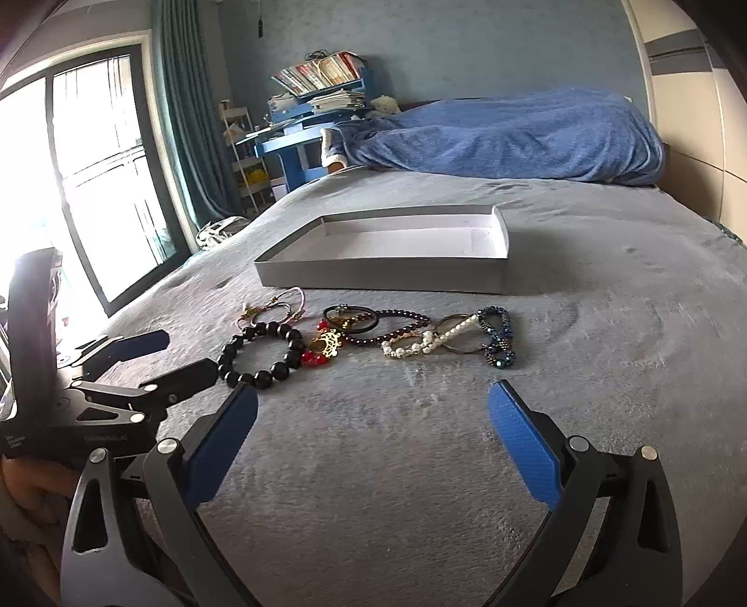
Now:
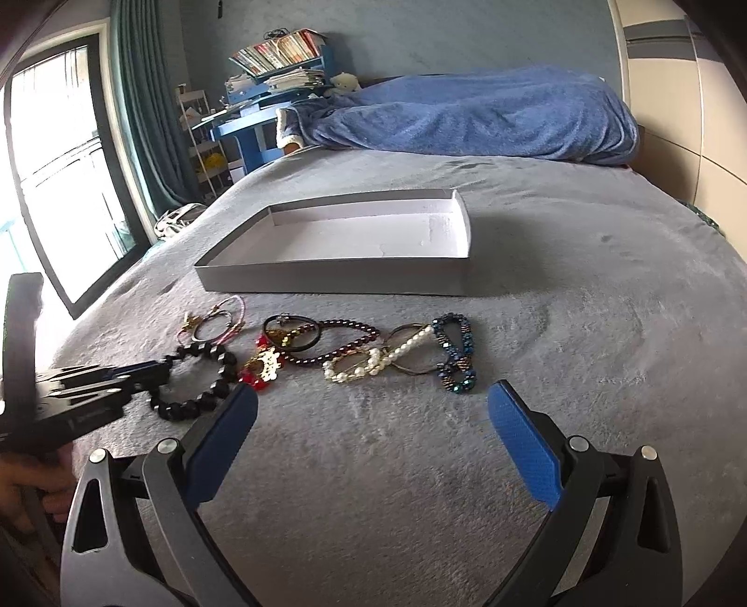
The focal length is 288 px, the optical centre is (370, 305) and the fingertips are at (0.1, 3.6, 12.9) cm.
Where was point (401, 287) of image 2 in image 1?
[448, 286]
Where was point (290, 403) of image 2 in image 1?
[349, 375]
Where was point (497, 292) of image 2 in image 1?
[532, 292]
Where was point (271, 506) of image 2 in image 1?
[329, 460]
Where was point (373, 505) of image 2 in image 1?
[426, 458]
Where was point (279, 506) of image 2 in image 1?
[337, 460]
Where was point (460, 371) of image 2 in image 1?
[502, 351]
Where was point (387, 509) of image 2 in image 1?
[439, 461]
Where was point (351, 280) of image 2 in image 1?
[405, 277]
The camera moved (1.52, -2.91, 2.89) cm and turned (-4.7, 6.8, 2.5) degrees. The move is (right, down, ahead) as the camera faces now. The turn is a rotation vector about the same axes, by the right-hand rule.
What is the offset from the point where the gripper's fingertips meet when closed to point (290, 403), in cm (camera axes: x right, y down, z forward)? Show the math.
In image 1: (349, 375)
Lens distortion: too large to triangulate
Depth: about 17.4 cm
Right of the camera: about -5.2 cm
Down from the camera: about 6.3 cm
From the fingertips = (right, down, depth) - fingertips = (-5.2, 6.3, 17.4) - (0.1, 3.6, 12.9) = (-5.3, 2.7, 4.5) cm
Between the fingers? no
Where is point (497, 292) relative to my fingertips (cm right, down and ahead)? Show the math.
In image 1: (532, 292)
Lens distortion: too large to triangulate
Depth: about 23.3 cm
Right of the camera: about 11.1 cm
Down from the camera: about -1.2 cm
From the fingertips = (right, down, depth) - fingertips = (11.1, -1.2, 23.3) - (0.1, 3.6, 12.9) = (11.0, -4.8, 10.4) cm
Between the fingers? no
